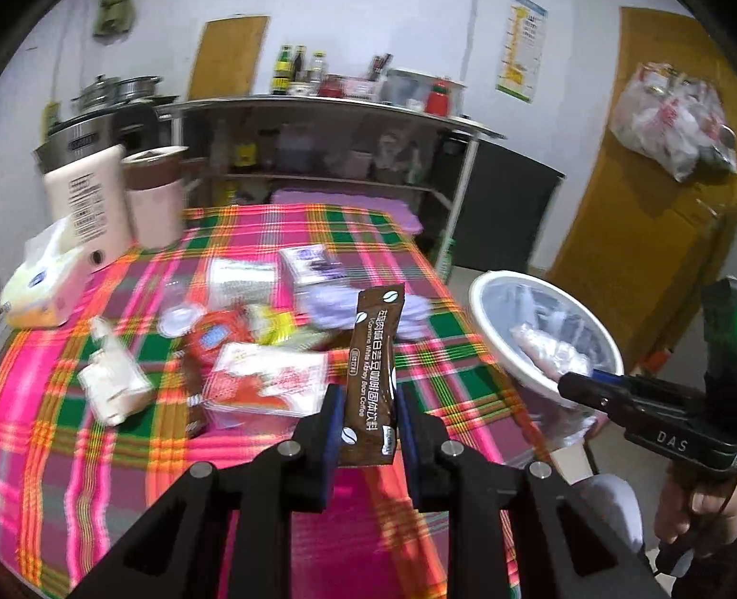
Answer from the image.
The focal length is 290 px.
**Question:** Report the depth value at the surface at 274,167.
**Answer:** approximately 111.2 centimeters

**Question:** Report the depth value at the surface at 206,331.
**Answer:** approximately 19.5 centimeters

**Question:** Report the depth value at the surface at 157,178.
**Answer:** approximately 27.3 centimeters

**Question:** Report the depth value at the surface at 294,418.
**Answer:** approximately 15.7 centimeters

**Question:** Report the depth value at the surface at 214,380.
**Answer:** approximately 16.3 centimeters

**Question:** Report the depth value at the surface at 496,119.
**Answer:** approximately 119.1 centimeters

